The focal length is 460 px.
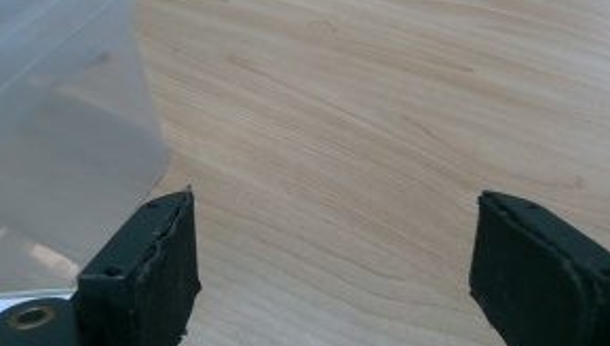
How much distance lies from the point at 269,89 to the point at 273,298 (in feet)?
0.433

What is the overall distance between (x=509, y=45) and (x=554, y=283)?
27.1cm

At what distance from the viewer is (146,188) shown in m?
0.232

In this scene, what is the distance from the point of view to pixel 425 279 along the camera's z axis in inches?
8.12

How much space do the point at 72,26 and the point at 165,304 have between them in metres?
0.113

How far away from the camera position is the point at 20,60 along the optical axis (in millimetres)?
137

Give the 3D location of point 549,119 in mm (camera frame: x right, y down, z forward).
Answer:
(141, -31, 269)

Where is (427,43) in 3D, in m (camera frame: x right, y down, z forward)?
(0.080, -0.085, 0.307)

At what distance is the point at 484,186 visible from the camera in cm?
23.9

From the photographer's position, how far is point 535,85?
285 mm

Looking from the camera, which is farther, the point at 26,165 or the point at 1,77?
the point at 26,165

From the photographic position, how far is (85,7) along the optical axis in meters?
0.153

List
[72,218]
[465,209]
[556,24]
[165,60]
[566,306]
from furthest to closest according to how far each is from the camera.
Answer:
1. [556,24]
2. [165,60]
3. [465,209]
4. [72,218]
5. [566,306]

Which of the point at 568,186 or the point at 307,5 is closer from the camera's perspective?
the point at 568,186

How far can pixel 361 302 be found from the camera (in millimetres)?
199

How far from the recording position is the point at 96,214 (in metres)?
0.204

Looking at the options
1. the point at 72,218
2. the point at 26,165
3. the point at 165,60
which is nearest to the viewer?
the point at 26,165

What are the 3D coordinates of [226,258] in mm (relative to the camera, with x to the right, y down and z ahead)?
(-36, 40, 210)

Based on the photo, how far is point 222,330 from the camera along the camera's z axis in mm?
190

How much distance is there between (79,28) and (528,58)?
26.6cm

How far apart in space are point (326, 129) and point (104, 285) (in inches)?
7.94

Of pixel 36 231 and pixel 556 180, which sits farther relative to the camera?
pixel 556 180

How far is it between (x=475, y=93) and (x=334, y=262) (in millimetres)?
144
